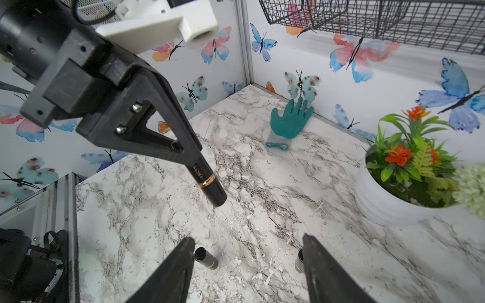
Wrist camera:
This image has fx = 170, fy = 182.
Measured from the fingertips, the lipstick at (210, 183) is eight centimetres away.
